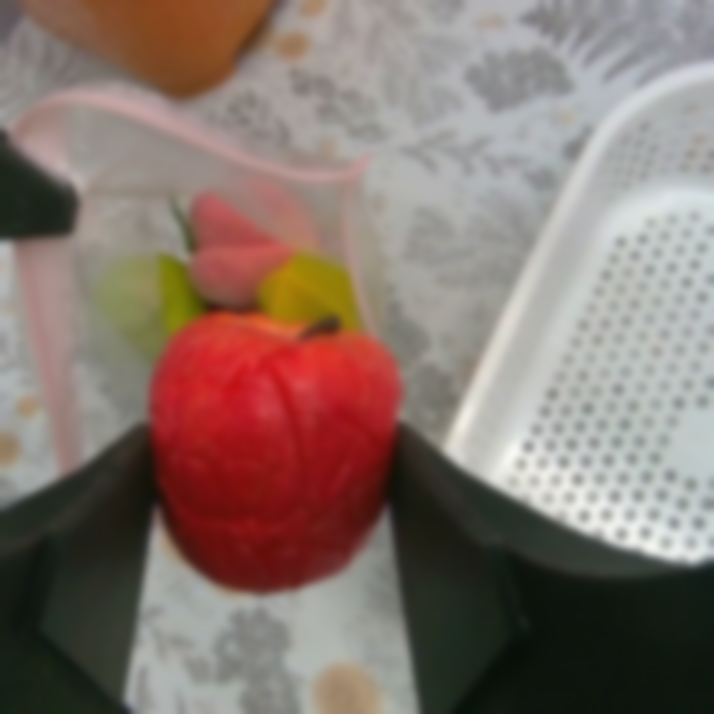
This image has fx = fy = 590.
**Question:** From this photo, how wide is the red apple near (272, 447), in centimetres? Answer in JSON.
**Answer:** {"value_cm": 5.3}

